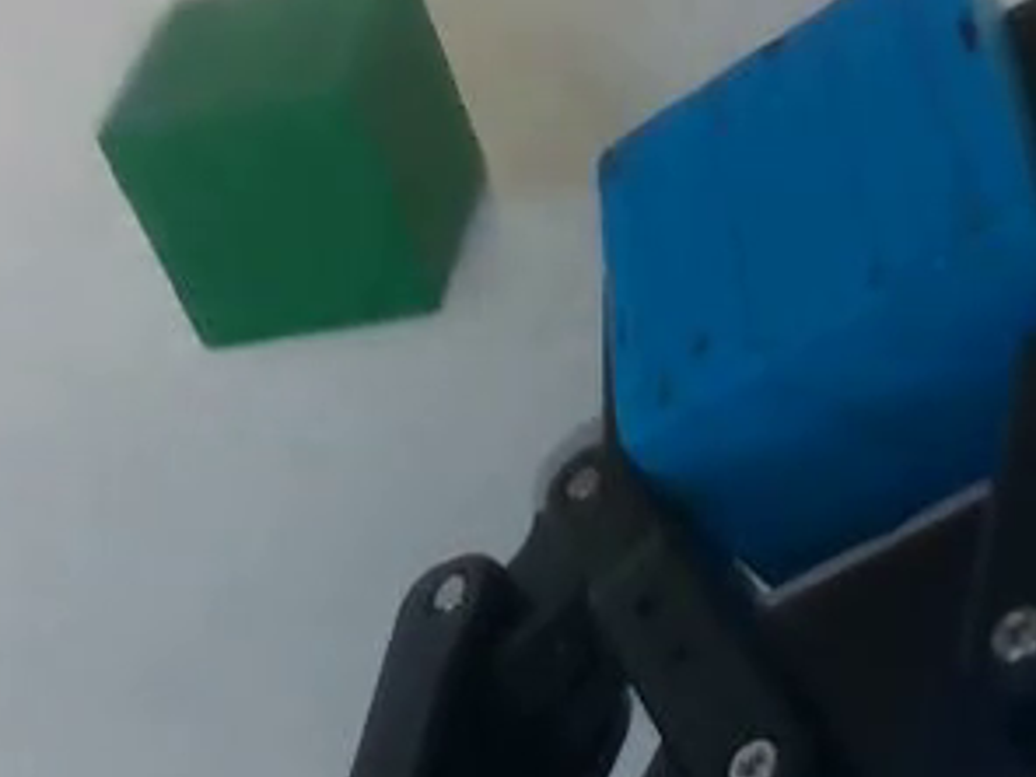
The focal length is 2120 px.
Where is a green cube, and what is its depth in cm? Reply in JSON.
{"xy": [292, 155], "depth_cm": 37.1}
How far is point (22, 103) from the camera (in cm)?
43.7
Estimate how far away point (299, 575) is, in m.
0.517
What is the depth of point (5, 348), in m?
0.482
